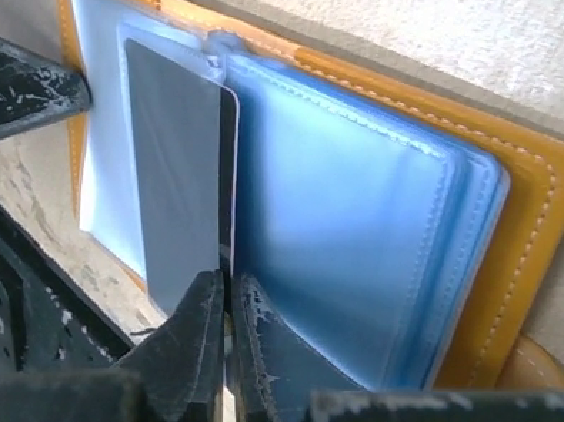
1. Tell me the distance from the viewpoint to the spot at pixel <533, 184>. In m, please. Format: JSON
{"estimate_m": 0.107}
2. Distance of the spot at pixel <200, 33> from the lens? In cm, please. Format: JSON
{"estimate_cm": 14.6}
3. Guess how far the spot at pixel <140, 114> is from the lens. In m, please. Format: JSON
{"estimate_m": 0.170}
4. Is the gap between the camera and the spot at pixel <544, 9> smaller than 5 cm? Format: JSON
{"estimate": false}
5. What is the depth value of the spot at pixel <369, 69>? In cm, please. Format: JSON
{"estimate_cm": 12.3}
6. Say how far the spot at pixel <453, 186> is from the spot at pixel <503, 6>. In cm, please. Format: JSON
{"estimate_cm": 3.1}
